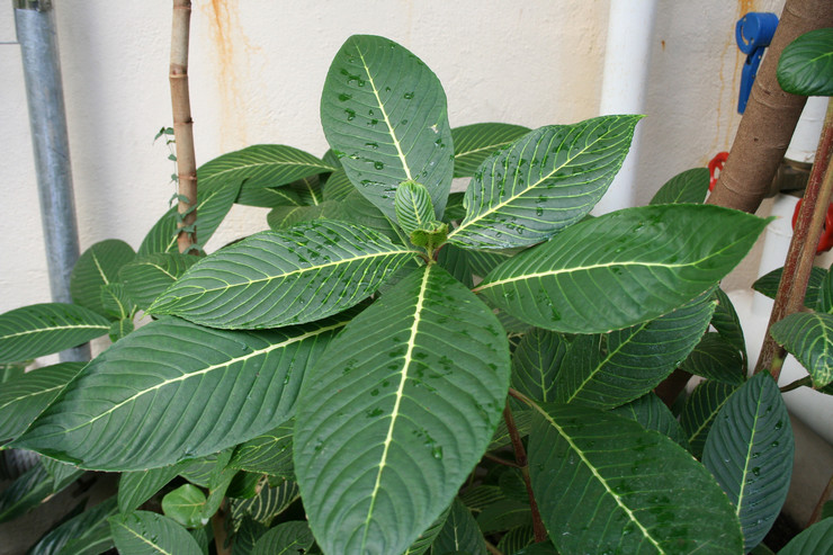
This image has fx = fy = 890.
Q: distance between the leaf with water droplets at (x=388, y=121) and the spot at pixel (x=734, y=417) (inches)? 11.4
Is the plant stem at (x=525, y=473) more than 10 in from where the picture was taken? Yes
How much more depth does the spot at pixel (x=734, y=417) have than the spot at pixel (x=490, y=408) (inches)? 6.1
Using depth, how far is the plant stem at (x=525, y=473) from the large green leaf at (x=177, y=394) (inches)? 9.3
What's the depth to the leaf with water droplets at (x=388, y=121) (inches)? 22.0
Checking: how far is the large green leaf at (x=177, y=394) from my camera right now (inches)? 18.5
